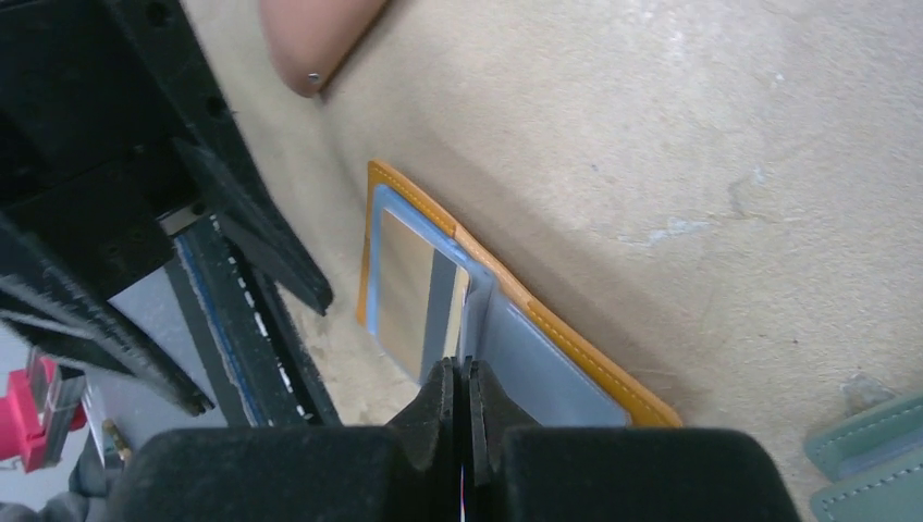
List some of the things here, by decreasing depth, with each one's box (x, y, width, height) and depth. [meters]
- brown leather case: [259, 0, 127, 97], 0.236 m
- green wallet: [804, 393, 119, 129], 0.122 m

